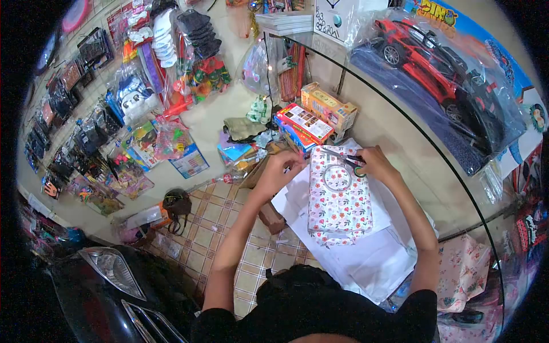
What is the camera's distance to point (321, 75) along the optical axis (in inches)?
23.69

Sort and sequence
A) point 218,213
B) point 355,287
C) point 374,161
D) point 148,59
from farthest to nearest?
point 218,213
point 148,59
point 355,287
point 374,161

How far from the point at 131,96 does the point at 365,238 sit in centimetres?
110.7

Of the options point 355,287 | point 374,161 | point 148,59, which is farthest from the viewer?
point 148,59

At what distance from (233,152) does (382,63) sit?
1035 mm

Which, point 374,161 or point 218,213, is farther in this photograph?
point 218,213

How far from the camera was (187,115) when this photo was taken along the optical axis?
1.02m

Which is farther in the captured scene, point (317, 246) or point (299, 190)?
point (299, 190)

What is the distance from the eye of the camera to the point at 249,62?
2.264 feet

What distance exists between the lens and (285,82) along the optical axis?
0.67 metres

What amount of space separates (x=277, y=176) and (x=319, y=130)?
258mm

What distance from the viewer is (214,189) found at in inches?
64.13

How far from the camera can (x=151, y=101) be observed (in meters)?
0.60

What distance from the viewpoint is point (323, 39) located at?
290 mm

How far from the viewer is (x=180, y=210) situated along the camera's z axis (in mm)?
1467

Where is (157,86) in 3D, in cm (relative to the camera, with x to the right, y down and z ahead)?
(-63.1, -40.8, 61.6)

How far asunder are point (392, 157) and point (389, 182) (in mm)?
196

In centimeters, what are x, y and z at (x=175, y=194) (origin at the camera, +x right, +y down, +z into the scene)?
(-105.4, 23.8, 143.1)

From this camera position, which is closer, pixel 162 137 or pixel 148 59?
pixel 148 59

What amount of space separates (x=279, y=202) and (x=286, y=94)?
17.36 inches

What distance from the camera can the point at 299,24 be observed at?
28.2cm

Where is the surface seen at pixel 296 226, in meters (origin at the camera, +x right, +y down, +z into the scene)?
(0.034, 0.184, 0.551)

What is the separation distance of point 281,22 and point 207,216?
161.4 centimetres
